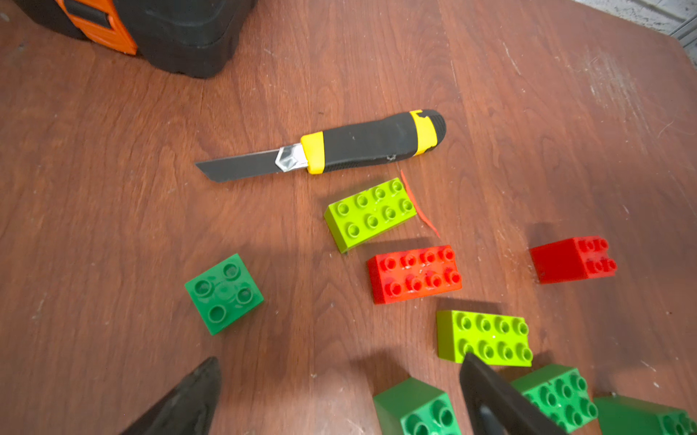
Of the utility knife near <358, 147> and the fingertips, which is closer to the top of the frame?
The utility knife near <358, 147> is closer to the top edge than the fingertips.
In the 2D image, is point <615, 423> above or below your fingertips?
In the 2D image, point <615, 423> is below the fingertips.
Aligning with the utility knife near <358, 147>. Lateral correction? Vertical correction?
Right by 1 centimeter, up by 5 centimeters.
